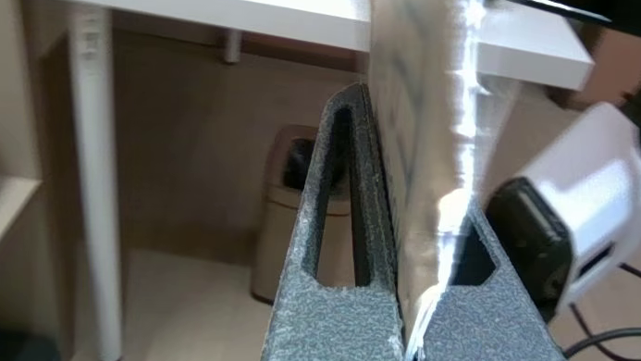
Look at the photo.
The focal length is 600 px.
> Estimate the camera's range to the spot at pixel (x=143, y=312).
Its depth is about 110.3 cm.
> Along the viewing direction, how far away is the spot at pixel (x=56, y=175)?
79.3 cm or so.
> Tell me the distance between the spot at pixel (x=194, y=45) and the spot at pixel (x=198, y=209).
I'd say 71.9 cm.
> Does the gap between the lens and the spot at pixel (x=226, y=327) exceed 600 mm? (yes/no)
Yes.
